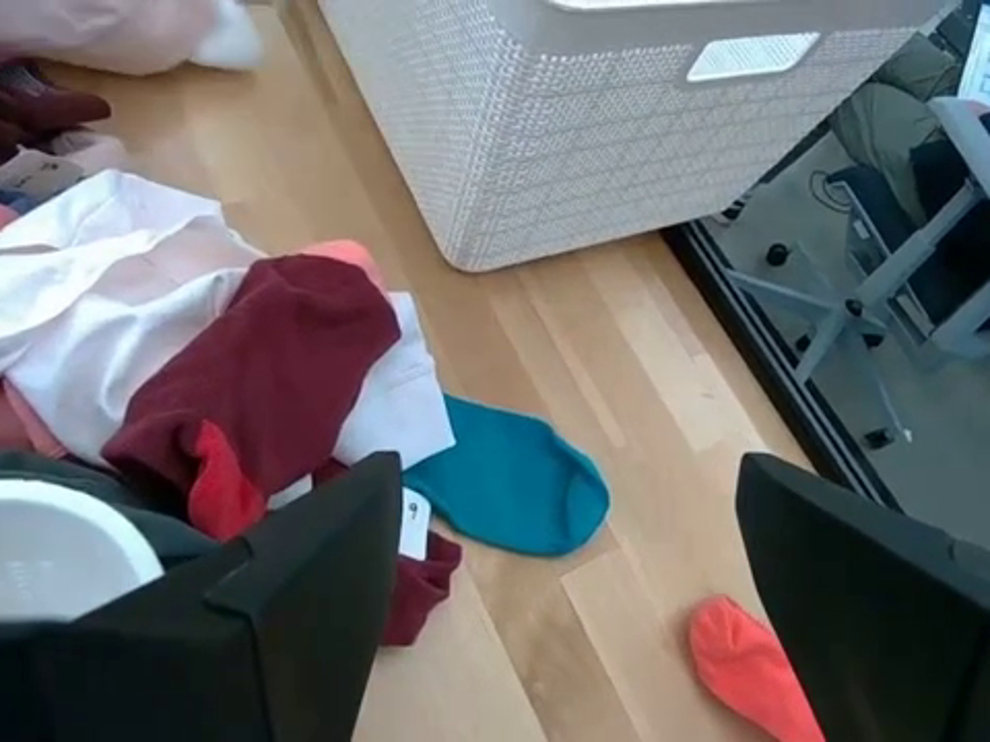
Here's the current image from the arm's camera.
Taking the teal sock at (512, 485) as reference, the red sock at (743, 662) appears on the right side in the photo.
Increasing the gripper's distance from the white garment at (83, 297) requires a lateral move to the right.
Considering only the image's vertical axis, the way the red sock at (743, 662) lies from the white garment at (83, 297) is down.
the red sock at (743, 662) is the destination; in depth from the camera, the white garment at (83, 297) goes farther
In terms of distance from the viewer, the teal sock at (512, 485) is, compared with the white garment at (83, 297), farther.
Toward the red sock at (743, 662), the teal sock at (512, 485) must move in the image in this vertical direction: down.
